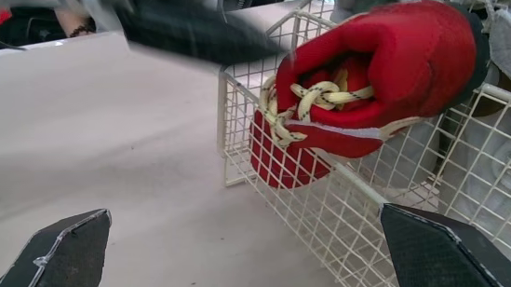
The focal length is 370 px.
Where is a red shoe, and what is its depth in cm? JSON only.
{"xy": [397, 63], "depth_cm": 13.9}
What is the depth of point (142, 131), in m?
0.40
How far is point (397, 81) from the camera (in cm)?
14.0
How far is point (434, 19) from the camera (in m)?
0.14
